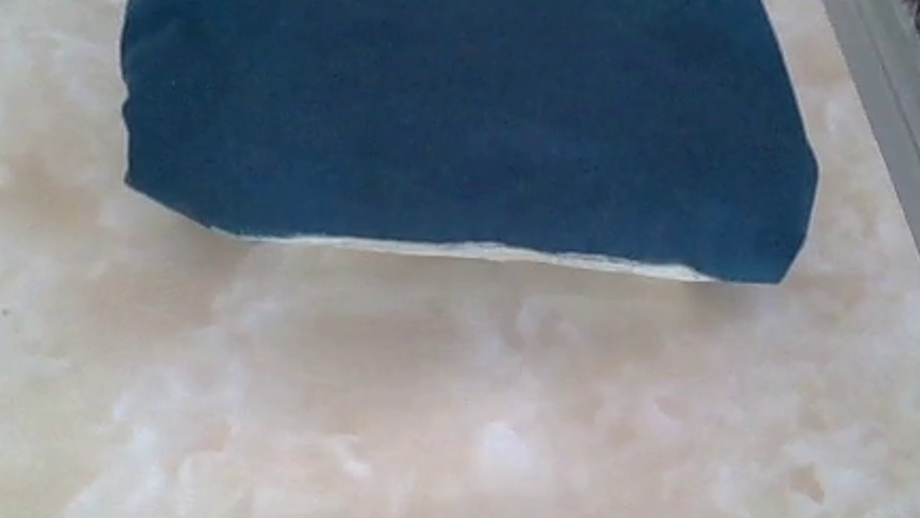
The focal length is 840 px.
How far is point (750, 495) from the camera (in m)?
0.288
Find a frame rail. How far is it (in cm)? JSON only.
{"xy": [914, 173], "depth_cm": 37.6}
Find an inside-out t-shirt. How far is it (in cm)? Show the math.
Pixel: (467, 90)
Opposite edges: (123, 29), (793, 93)
Apparent size = sqrt((793 - 123)**2 + (93 - 29)**2) = 673 px
True size ~ 23.8 cm
Depth = focal length * true size / apparent size = 840 * 23.8 / 673 = 29.7 cm
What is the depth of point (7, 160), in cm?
29.2
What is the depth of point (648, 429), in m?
0.291
